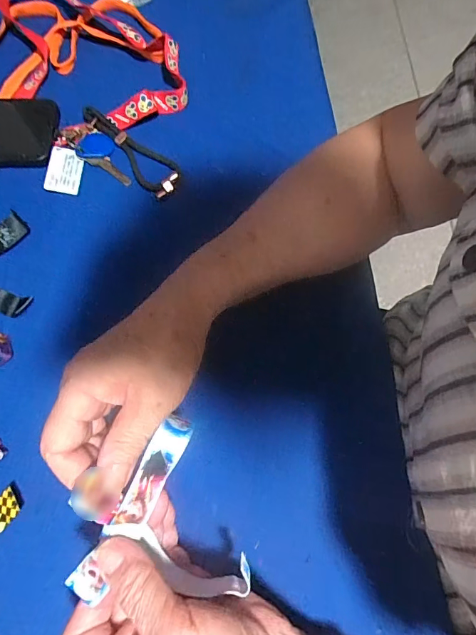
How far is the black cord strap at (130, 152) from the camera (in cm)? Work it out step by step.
Endpoints: (82, 111), (180, 178)
Physical size: about 11.5 cm
Size in the image = sqrt((180 - 82)^2 + (178 - 111)^2) = 119 px
Focal length: about 400 px
Depth = focal length * physical size / size in the image = 400 * 11.5 / 119 = 38.7 cm
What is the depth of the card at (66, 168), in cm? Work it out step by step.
Endpoints: (69, 148), (59, 193)
Physical size: about 4.4 cm
Size in the image = sqrt((69 - 59)^2 + (193 - 148)^2) = 46 px
Depth = focal length * physical size / size in the image = 400 * 4.4 / 46 = 38.3 cm
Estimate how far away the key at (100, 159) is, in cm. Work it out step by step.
Endpoints: (75, 149), (131, 182)
Physical size: about 6.4 cm
Size in the image = sqrt((131 - 75)^2 + (182 - 149)^2) = 65 px
Depth = focal length * physical size / size in the image = 400 * 6.4 / 65 = 39.4 cm
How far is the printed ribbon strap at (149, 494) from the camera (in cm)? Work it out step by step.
Endpoints: (177, 416), (177, 594)
Physical size: about 10.7 cm
Size in the image = 594 - 416 = 178 px
Depth = focal length * physical size / size in the image = 400 * 10.7 / 178 = 24.0 cm
